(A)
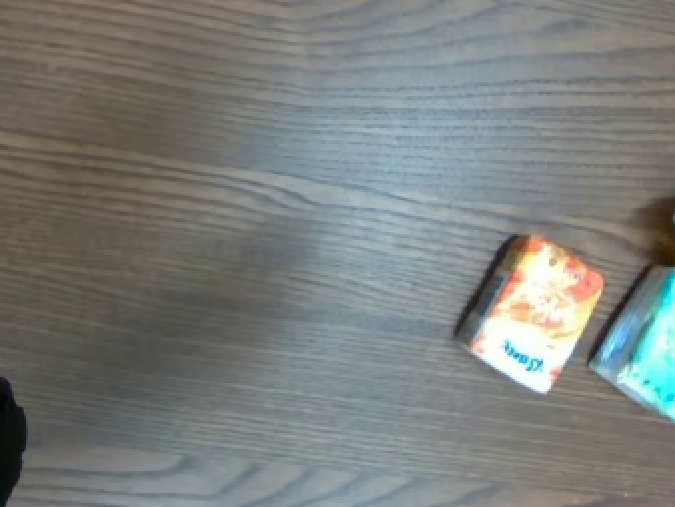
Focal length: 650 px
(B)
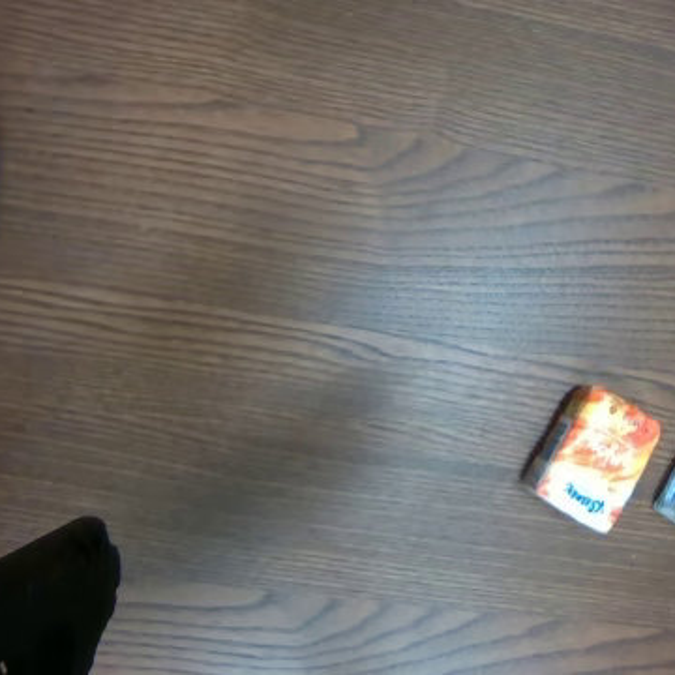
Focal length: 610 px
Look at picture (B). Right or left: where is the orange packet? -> right
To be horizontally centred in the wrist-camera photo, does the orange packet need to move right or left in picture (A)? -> left
